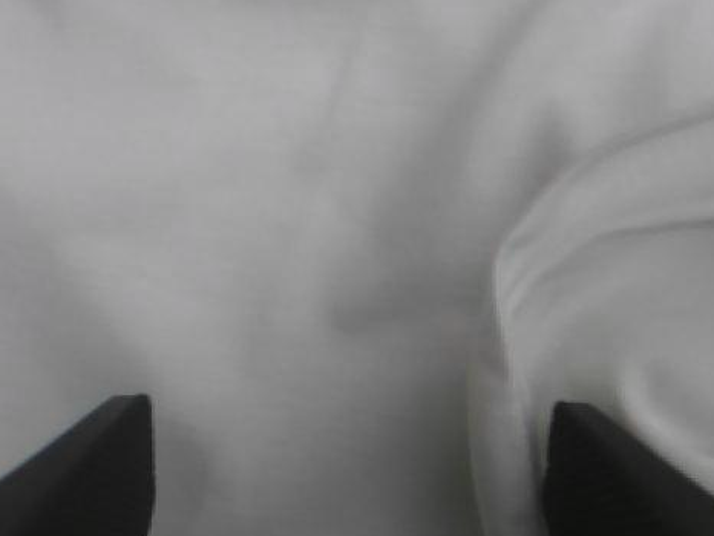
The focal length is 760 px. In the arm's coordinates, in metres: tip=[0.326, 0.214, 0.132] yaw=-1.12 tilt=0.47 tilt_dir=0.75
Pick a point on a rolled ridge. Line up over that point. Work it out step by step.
Rolled ridge: at (509, 443)
Spot straight below the gripper: (375, 419)
Offset right in the picture: about 0.026 m
Offset up in the picture: about -0.001 m
Picture right, in the arm's axes = (cos(yaw), sin(yaw)) = (cos(-1.12), sin(-1.12)) = (0.436, -0.900)
Picture up, in the arm's axes = (-sin(yaw), cos(yaw)) = (0.900, 0.436)
Move = offset right * picture right + offset up * picture up = 0.026 * (0.436, -0.900) + (-0.001) * (0.900, 0.436) = (0.010, -0.024) m
New position = tip + move = (0.326, 0.214) + (0.010, -0.024) = (0.336, 0.190) m
Length of the move = sqrt(0.010^2 + (-0.024)^2) = 0.026 m
Lined up to begin with (within 0.02 m)? 0.026 >= 0.02, so no
